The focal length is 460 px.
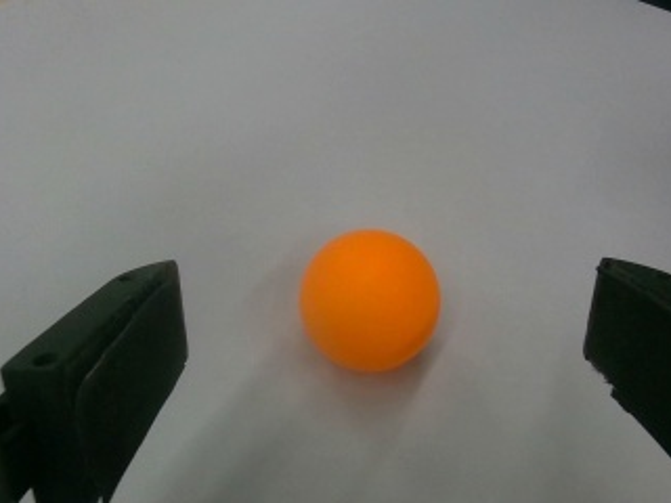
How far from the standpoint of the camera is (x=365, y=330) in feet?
0.374

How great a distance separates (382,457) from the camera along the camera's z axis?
123 mm

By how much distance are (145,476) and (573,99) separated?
25.2cm

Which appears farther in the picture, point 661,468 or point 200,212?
point 200,212

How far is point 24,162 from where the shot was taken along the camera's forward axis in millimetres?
174

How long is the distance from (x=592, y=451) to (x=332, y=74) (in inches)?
7.62

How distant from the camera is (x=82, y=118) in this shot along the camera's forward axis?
0.193 meters

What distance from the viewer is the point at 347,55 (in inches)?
9.49

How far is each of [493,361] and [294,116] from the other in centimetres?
13.4

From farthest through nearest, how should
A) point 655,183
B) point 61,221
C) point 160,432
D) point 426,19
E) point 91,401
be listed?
point 426,19 → point 655,183 → point 61,221 → point 160,432 → point 91,401

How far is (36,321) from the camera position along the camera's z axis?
0.450 feet

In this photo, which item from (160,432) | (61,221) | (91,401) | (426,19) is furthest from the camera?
(426,19)

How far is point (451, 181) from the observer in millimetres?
191

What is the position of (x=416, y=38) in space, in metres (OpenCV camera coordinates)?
(0.046, -0.122, 0.258)

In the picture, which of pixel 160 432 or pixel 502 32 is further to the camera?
pixel 502 32

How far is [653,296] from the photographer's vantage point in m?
0.067

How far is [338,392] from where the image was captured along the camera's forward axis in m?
0.133

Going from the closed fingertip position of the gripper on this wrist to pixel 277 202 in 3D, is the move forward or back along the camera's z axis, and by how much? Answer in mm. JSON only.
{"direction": "forward", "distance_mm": 62}

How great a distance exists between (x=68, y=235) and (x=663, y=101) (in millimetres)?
295

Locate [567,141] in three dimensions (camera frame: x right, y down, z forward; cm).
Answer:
(11.1, -5.3, 21.5)

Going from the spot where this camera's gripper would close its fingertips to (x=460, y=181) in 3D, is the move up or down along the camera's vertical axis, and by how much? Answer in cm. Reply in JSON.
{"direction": "up", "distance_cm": 3.6}

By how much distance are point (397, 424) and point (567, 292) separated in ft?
0.267

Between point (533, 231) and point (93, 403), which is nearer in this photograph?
point (93, 403)

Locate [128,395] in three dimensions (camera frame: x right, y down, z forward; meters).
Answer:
(-0.033, 0.023, 0.071)

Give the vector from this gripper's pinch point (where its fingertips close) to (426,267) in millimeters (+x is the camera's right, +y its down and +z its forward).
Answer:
(13, -2, 10)

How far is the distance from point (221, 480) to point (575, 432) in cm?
10.2

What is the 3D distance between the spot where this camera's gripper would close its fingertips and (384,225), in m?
0.063
